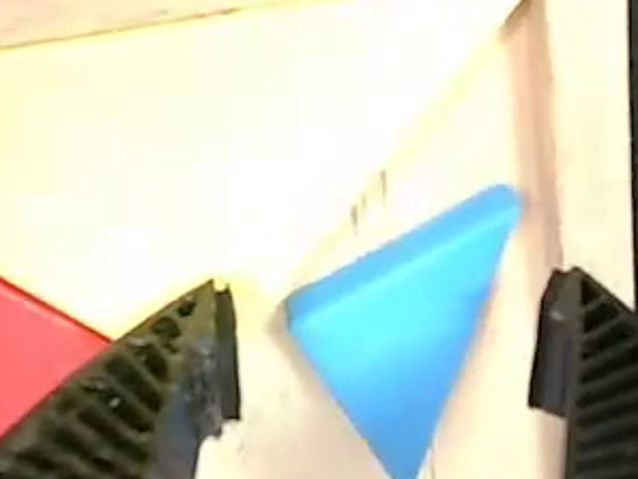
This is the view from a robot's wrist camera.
Prompt: How far does the camera sit from the light-blue triangle at (404,325) in centimetres?
Response: ~13.7 centimetres

Prompt: What's the camera depth reading for the yellow triangle at (129,144) in centimetres?
Response: ~12.3 centimetres

Prompt: Give me the range from the camera to the point at (205,177). (in centimetres)
Response: ~12.7 centimetres

Prompt: What's the camera depth reading for the point at (71,271) in centimetres?
Response: ~13.1 centimetres

Prompt: Estimate the distance from the camera to the point at (228,349). (in centimetres)
Response: ~12.5 centimetres

Prompt: Depth of the point at (344,379) from the viewer in centimetres?
Response: ~13.9 centimetres

Prompt: 30 centimetres — is the point at (265,321) closer than that to the camera? Answer yes or no.
Response: yes

Prompt: Estimate depth: the point at (415,185). (in centimetres)
Response: ~13.3 centimetres

